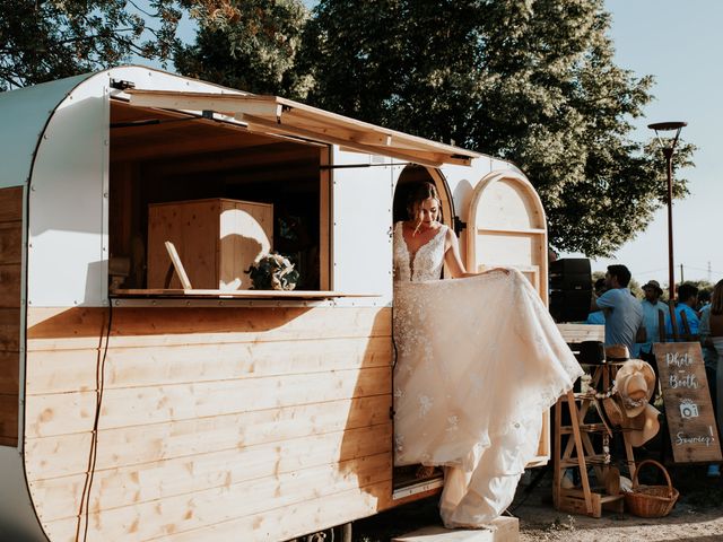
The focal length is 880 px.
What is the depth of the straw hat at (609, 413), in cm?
750.0
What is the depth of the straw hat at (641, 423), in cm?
758.6
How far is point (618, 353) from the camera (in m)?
7.535
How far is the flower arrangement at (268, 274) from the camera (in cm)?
476.6
